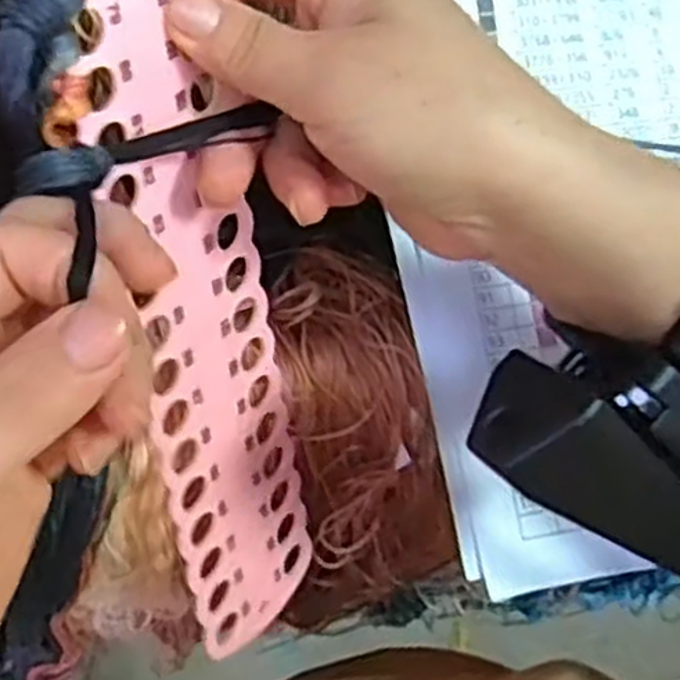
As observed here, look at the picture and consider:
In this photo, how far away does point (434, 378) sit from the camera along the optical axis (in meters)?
0.349

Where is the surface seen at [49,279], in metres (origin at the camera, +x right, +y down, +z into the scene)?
(-0.064, -0.013, 0.203)

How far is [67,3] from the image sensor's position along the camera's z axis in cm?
20.9

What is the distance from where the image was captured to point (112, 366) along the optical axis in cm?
19.5

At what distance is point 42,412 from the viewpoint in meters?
0.187

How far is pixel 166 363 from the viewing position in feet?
0.959

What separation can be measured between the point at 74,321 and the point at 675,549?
165mm

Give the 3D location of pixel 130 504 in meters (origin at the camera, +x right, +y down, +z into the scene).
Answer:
(-0.072, 0.055, 0.332)

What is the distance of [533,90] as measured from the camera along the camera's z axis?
0.243 meters

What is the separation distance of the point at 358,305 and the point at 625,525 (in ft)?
0.434

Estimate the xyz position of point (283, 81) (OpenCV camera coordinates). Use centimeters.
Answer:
(-1.4, -6.7, 24.1)

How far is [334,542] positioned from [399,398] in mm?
68

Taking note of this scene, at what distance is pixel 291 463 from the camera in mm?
360

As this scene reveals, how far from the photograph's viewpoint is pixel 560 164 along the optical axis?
24.0 cm

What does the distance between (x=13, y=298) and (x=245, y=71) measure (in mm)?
86

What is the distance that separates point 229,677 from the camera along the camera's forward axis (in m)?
1.247
